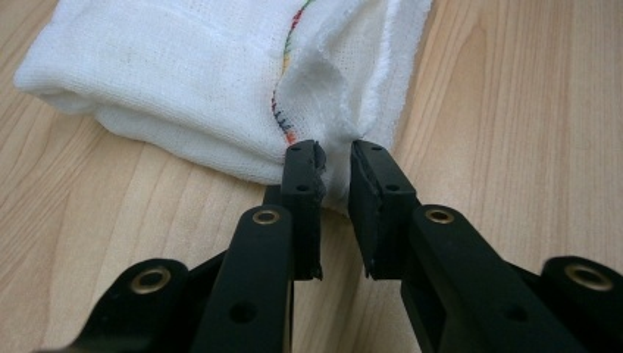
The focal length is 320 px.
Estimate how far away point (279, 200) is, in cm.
8.7
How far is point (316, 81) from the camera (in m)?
0.11
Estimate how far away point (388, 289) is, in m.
0.10
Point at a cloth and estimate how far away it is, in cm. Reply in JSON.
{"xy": [221, 80], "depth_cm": 10.9}
